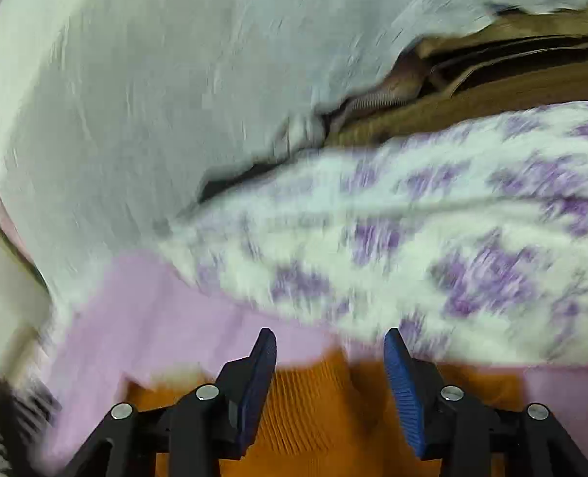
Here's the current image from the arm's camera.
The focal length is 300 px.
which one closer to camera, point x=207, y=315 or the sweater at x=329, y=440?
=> The sweater at x=329, y=440
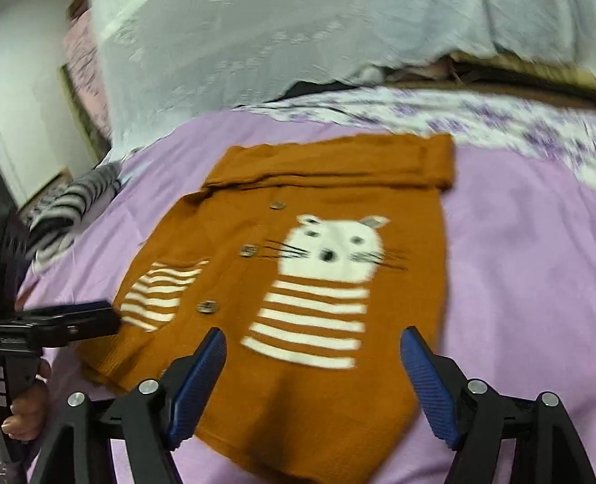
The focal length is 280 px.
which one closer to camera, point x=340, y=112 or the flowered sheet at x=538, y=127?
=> The flowered sheet at x=538, y=127
